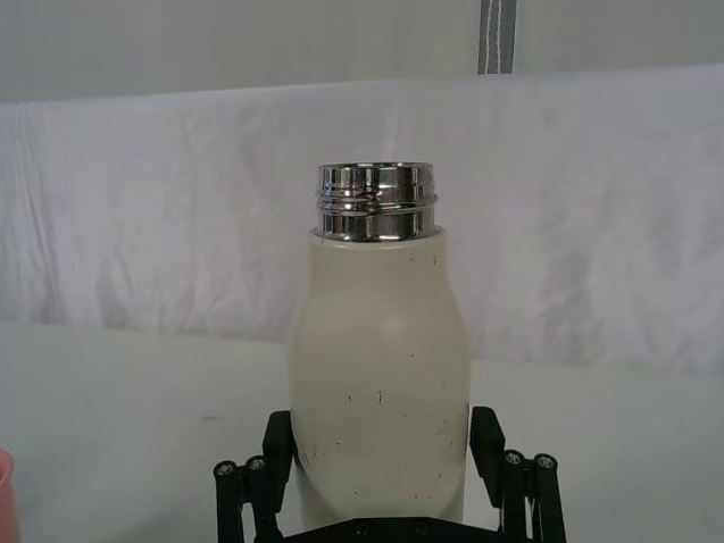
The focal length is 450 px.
[request] Range to the spot at pixel [668, 38]? Roughly is fine. Tell me briefly.
[reply] The spot at pixel [668, 38] lies at roughly 62 centimetres from the camera.
[request] Where along the depth axis is the spot at pixel [14, 278], counting from the camera? Roughly is fine. Tell me briefly.
[reply] The spot at pixel [14, 278] lies at roughly 71 centimetres from the camera.
[request] Is the spot at pixel [36, 397] in front of the spot at pixel [549, 501], as seen from the camera? Reply YES or NO.
[reply] NO.
